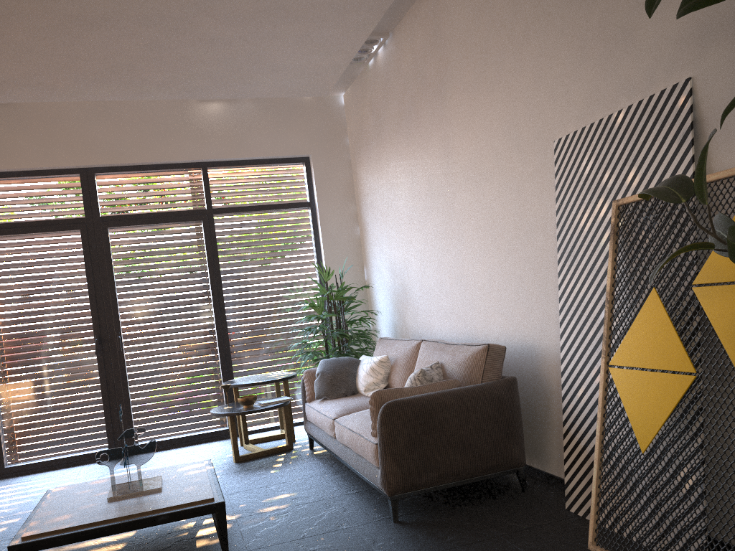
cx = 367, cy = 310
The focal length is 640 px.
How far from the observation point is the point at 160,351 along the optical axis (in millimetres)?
6562

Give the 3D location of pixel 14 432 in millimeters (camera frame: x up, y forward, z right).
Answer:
(-1185, 6143, -3410)

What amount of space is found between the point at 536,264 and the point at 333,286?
3.03 metres

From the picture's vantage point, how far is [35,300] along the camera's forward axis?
20.4 ft

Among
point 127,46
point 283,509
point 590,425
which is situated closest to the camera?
point 590,425

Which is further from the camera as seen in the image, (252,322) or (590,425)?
(252,322)

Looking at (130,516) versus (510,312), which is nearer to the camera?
(130,516)

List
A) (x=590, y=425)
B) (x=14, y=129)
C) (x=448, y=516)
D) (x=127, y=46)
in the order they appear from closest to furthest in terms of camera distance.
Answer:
(x=590, y=425), (x=448, y=516), (x=127, y=46), (x=14, y=129)

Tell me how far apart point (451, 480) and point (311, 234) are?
3992 mm

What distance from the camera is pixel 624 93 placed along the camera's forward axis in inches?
117

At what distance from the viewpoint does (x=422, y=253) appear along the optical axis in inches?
215

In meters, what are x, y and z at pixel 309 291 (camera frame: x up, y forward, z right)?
(0.21, 7.05, -0.64)

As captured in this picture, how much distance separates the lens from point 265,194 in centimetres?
692

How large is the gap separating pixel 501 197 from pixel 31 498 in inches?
172

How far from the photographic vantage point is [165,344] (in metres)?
6.58

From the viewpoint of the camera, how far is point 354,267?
703cm

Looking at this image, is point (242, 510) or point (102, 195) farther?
point (102, 195)

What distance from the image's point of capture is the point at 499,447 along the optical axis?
3757mm

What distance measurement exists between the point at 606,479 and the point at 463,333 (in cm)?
192

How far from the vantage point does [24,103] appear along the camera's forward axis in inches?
239

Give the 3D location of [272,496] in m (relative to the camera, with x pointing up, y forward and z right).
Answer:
(-1.29, 4.40, -0.66)

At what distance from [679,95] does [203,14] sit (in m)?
3.31

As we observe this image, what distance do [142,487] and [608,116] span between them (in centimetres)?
326
